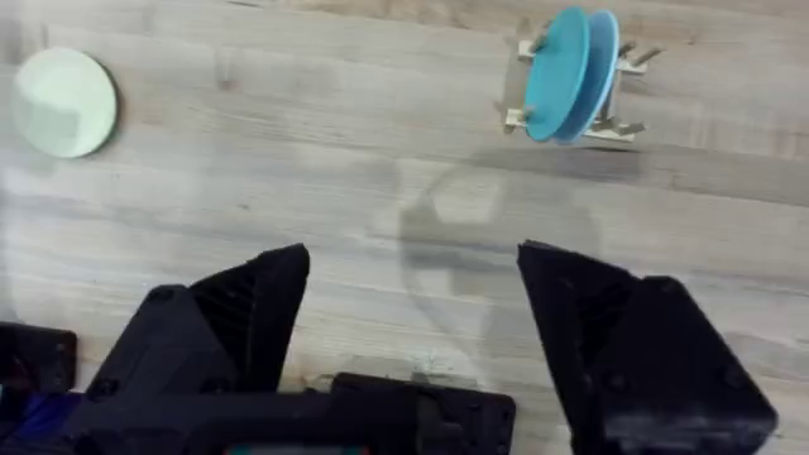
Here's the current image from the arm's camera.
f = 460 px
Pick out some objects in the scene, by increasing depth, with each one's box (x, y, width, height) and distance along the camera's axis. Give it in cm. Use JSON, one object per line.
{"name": "blue plate", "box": [554, 10, 65, 133], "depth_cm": 37.3}
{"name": "blue plate", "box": [525, 8, 65, 134], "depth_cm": 40.1}
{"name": "light green plate", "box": [11, 48, 107, 110], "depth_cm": 49.8}

